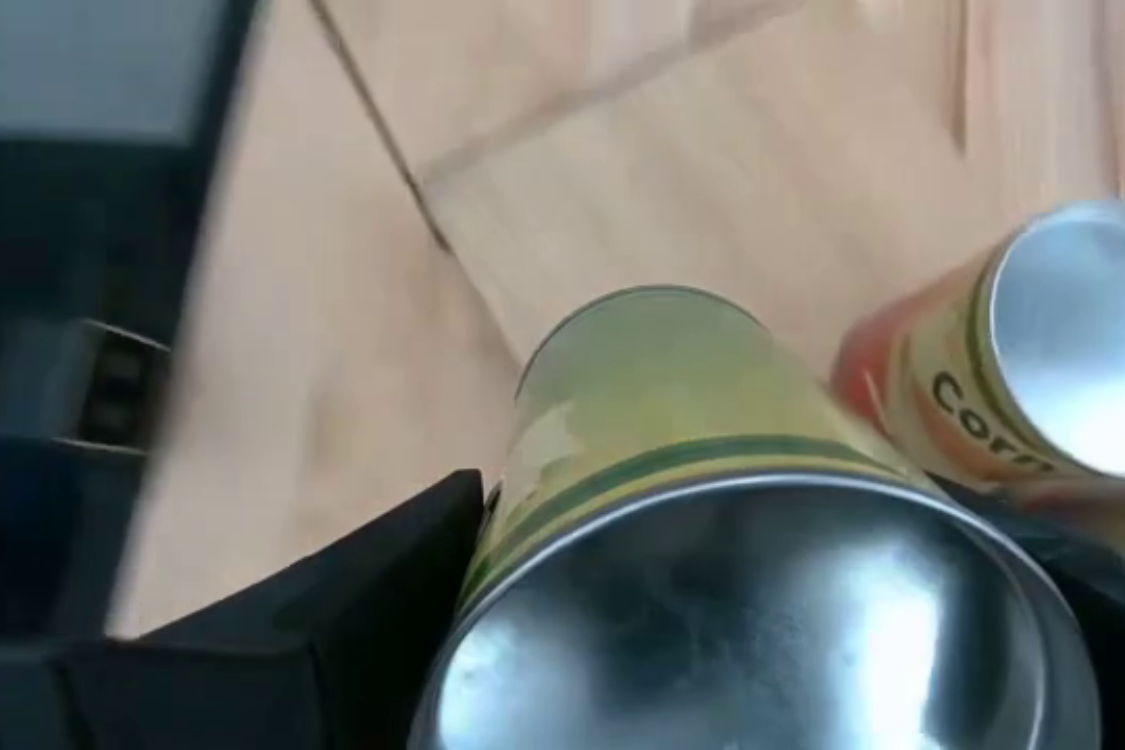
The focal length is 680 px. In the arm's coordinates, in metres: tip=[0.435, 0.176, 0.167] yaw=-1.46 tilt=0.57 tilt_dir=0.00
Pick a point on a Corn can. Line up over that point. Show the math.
Corn can: pixel (1063, 365)
Going straight down, the gripper lands at: (700, 492)
Gap right in the picture ≈ 0.093 m
Gap up in the picture ≈ 0.031 m
Picture right, in the arm's axes = (cos(yaw), sin(yaw)) = (cos(-1.46), sin(-1.46)) = (0.111, -0.994)
Picture up, in the arm's axes = (-sin(yaw), cos(yaw)) = (0.994, 0.111)
Move = gap right × picture right + gap up × picture up = 0.093 × (0.111, -0.994) + 0.031 × (0.994, 0.111) = (0.041, -0.089) m
New position = tip + move = (0.435, 0.176) + (0.041, -0.089) = (0.476, 0.087) m
Distance to move = √(0.041² + (-0.089)²) = 0.098 m
Lined up to begin with (within 0.02 m)? 0.098 ≥ 0.02, so no
